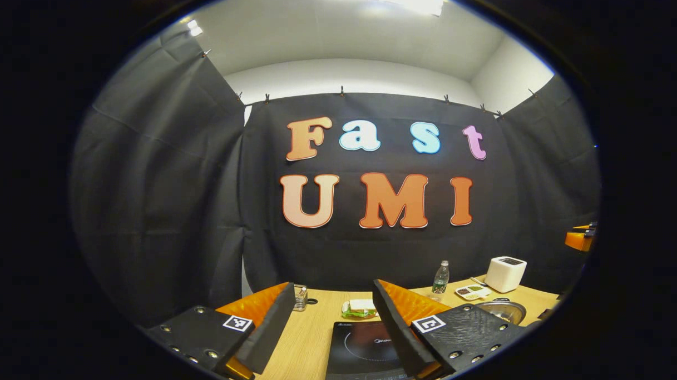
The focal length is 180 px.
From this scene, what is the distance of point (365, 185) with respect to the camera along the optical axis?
98.6cm

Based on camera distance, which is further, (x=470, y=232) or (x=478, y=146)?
(x=478, y=146)

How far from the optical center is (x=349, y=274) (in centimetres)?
87.2

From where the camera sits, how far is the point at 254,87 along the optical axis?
1.543 meters

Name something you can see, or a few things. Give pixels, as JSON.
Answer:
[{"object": "induction cooktop", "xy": [360, 353]}]

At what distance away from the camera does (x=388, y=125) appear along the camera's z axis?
1.077 m

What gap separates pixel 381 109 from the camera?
1.125 metres

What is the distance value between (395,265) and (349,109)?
1.176 meters

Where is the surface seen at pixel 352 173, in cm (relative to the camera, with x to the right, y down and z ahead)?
(8.0, -10.7, 101.4)

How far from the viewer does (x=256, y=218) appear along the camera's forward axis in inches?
39.74

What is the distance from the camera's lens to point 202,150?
2.417ft

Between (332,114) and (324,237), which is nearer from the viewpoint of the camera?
(324,237)

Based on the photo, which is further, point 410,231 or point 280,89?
point 280,89

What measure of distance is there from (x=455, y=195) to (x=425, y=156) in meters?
0.329

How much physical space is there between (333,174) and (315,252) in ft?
1.684

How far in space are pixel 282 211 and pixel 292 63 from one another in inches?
91.09

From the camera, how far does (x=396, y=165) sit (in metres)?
0.996

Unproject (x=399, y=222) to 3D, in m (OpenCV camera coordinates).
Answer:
(0.335, 0.199, 0.915)
